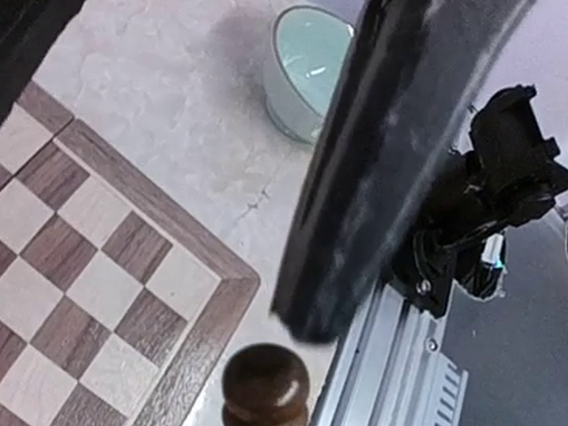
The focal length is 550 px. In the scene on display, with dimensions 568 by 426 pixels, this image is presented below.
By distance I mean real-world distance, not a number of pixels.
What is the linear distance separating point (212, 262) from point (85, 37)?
18.2 centimetres

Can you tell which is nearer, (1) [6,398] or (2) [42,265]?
(1) [6,398]

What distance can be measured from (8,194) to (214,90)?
0.187 m

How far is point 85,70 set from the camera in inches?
13.22

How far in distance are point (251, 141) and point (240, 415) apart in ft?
1.119

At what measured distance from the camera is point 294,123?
382mm

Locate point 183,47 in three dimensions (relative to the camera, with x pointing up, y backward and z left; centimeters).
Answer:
(12.5, -39.5, 7.4)

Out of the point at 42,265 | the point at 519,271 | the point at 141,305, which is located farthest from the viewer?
the point at 519,271

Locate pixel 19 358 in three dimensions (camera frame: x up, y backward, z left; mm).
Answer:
(-63, -220, 119)

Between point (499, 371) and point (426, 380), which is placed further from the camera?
point (499, 371)

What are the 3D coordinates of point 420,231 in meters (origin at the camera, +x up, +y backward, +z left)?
(-0.014, -0.441, -0.112)

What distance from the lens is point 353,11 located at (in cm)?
60.1

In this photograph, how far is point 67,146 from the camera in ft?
0.908

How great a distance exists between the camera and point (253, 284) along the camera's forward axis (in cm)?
31.3

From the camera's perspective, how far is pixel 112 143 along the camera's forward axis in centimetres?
32.5

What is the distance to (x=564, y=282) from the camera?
0.604 meters

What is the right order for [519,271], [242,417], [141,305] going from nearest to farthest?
1. [242,417]
2. [141,305]
3. [519,271]

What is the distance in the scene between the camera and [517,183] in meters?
0.377

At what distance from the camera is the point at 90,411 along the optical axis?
229mm

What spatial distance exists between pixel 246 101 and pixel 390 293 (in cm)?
18.2

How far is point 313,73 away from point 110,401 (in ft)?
0.936

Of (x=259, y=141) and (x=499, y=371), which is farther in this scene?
(x=499, y=371)

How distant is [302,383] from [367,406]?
316mm
